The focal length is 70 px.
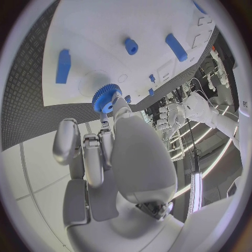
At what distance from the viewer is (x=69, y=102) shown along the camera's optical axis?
0.404 ft

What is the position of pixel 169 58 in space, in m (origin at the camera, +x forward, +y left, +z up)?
(0.126, -0.115, 0.138)

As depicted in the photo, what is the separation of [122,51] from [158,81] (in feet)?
0.704

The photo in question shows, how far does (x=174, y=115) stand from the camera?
0.834ft

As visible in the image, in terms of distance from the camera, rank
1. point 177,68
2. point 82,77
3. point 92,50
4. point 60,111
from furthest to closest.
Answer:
point 177,68 → point 60,111 → point 82,77 → point 92,50

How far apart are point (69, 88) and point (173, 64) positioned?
27.1 centimetres

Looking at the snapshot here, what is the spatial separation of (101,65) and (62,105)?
0.107 m

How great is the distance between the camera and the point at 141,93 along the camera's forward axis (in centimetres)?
28.0

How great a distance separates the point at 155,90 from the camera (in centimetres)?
32.1

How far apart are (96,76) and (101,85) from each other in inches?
1.07

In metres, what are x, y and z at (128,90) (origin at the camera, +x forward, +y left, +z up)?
(0.208, -0.016, 0.089)

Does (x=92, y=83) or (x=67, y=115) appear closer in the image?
(x=92, y=83)

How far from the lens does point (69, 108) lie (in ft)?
0.454

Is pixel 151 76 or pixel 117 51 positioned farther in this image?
pixel 151 76

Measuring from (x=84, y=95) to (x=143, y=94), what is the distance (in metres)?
0.251

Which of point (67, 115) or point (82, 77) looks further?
point (67, 115)

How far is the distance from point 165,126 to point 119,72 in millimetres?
249

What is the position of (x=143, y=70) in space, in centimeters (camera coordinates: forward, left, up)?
(14.6, -4.7, 10.6)

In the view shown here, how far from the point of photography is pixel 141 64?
0.402ft

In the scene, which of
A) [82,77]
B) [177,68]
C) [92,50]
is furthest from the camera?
[177,68]

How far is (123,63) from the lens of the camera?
104 mm

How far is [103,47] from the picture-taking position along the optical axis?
6.6 centimetres

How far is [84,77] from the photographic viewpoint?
94 millimetres
